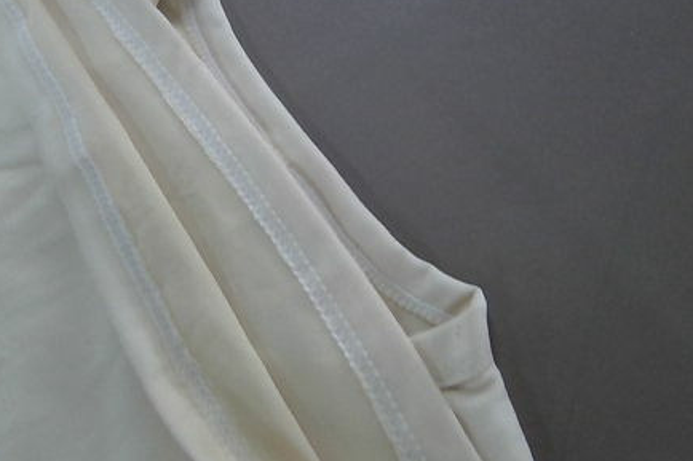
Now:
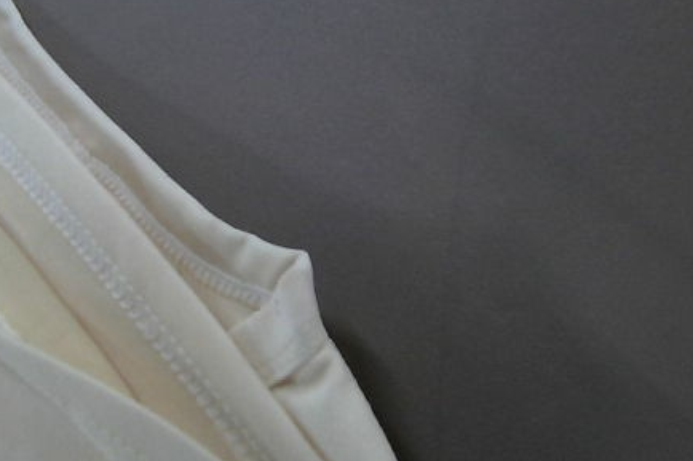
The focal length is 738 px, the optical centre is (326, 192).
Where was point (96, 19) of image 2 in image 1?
[301, 46]
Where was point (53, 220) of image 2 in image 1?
[258, 221]
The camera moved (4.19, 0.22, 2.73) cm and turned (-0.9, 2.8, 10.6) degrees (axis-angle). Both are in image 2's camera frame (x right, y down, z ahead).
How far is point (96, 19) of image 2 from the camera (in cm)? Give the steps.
Match in image 1: (301, 46)
Lens distortion: small
Without the rotation = (301, 46) rotated by (0.9, -2.8, -10.6) degrees = (237, 44)
Shift in x = 237 - 96 = 141 px
Pixels from centre = 237 - 326 = -89 px
Depth = (focal length * move right - pixels from centre * move ahead) / shift = (738 * 4.19 - (-89) * 2.73) / 141 = (3092.22 - (-242.97)) / 141 = 3335.19 / 141 = 23.7 cm
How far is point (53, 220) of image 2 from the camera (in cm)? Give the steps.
Match in image 1: (258, 221)
Lens distortion: small
Without the rotation = (258, 221) rotated by (0.9, -2.8, -10.6) degrees = (227, 225)
Shift in x = 227 - 53 = 174 px
Pixels from centre = 227 - 326 = -99 px
Depth = (focal length * move right - pixels from centre * move ahead) / shift = (738 * 4.19 - (-99) * 2.73) / 174 = (3092.22 - (-270.27)) / 174 = 3362.49 / 174 = 19.3 cm
